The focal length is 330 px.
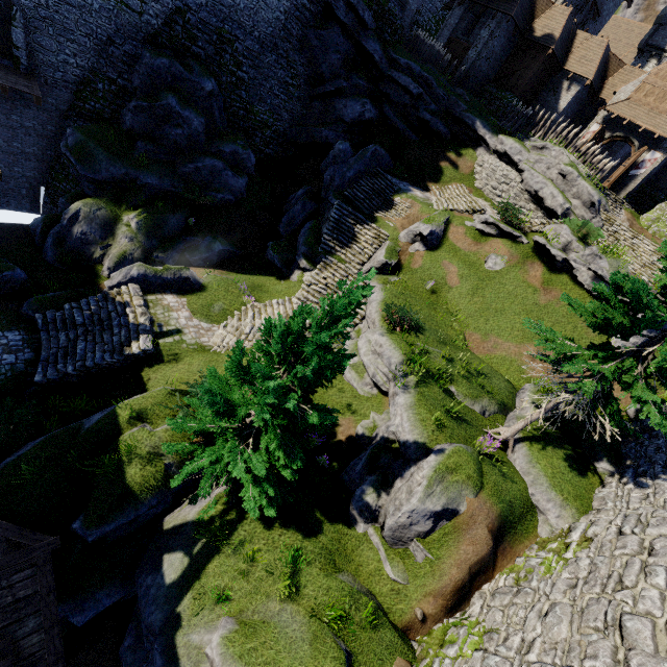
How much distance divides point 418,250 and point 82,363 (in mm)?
18092

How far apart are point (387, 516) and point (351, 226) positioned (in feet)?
55.4

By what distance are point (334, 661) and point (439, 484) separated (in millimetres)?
4420

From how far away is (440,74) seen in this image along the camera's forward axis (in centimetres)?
2522

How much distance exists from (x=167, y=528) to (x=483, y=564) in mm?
8553

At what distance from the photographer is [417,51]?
2702cm

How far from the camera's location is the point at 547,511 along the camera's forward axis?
9.62 meters

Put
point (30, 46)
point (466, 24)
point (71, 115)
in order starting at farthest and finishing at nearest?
point (466, 24), point (71, 115), point (30, 46)

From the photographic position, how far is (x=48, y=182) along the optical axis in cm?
2133

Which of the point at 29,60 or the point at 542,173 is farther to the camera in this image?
the point at 542,173

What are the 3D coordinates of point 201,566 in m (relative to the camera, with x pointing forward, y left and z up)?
(8.50, 3.36, -5.94)

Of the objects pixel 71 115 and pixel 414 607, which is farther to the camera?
pixel 71 115

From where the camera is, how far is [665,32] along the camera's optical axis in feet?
115

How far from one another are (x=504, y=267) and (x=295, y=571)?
18.6 metres

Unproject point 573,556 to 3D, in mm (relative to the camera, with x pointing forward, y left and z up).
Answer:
(8055, -5802, -5374)

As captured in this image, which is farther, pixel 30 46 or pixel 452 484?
pixel 30 46

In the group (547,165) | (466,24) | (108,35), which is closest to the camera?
(108,35)

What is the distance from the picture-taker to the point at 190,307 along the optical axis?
53.3ft

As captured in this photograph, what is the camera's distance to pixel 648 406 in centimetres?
802

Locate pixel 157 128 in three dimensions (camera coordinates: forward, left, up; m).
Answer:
(19.53, 10.28, 11.99)

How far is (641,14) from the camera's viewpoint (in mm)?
61375

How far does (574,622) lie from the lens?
6312 mm

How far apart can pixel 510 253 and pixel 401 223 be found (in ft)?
22.5
